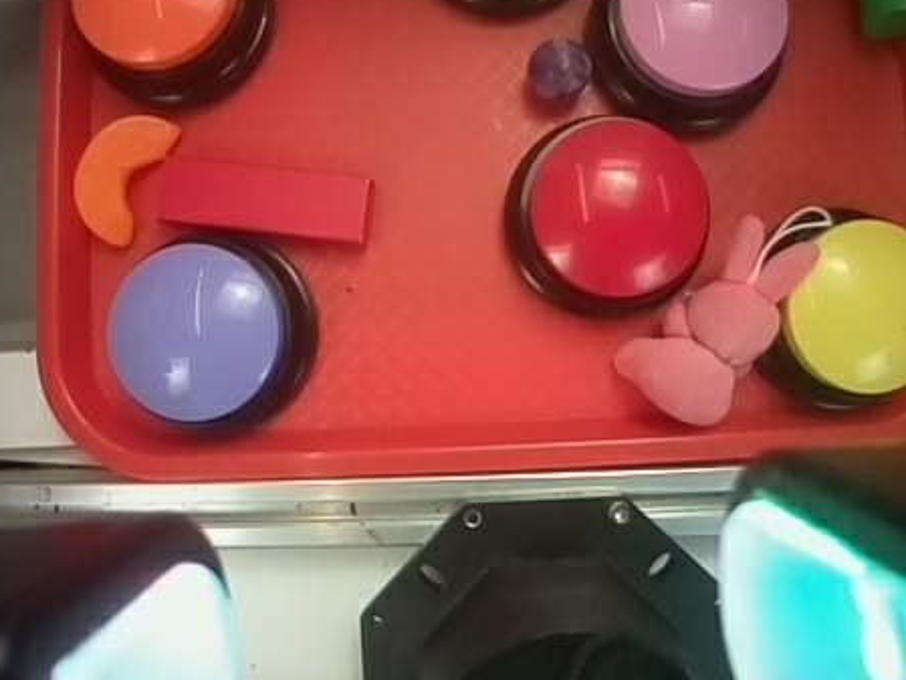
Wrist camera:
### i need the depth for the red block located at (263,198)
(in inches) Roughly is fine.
roughly 11in

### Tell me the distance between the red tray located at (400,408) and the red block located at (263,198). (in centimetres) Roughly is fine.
roughly 11cm

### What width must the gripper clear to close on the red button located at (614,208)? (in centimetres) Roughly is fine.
roughly 8cm

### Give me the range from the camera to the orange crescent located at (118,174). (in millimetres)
roughly 281mm

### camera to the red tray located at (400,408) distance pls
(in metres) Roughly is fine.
roughly 0.29m

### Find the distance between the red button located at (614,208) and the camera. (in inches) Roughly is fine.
roughly 10in

